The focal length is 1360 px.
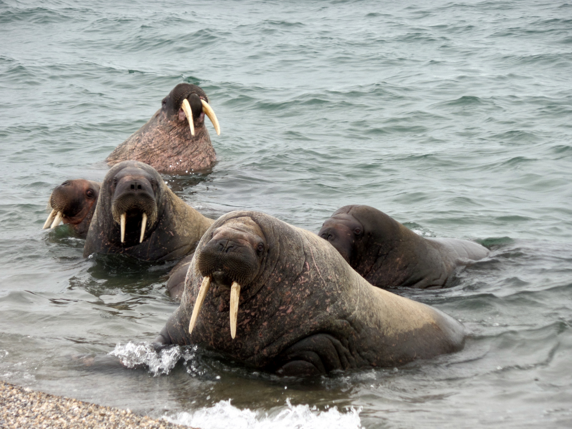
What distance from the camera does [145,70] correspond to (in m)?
45.7

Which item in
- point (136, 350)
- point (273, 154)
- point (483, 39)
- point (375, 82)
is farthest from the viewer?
point (483, 39)

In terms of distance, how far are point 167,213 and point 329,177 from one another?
997 cm

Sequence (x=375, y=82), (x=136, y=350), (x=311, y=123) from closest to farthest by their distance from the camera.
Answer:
1. (x=136, y=350)
2. (x=311, y=123)
3. (x=375, y=82)

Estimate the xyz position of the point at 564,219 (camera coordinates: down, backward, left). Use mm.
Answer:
(74, -18922, -3861)

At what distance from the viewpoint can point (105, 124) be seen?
32875 millimetres

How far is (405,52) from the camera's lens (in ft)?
159

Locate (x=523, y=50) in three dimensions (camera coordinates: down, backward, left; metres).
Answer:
(-5.53, -45.94, -7.99)

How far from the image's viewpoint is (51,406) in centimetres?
775

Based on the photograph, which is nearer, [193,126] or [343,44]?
[193,126]

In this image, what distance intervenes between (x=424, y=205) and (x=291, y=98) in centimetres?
1733

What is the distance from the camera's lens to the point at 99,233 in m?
14.0

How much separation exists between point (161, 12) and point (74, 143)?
3763cm

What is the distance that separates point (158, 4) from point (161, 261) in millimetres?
59106

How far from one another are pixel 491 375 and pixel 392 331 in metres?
0.77

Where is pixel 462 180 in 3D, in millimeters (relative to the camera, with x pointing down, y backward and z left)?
(-587, -23297, -3023)

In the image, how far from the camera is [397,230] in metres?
13.1

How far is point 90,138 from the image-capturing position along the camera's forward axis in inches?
1195

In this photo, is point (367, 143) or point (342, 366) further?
point (367, 143)

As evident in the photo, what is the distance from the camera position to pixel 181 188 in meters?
21.1

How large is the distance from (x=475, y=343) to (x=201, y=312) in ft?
9.04

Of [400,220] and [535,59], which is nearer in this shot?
[400,220]

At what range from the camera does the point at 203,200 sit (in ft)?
64.3
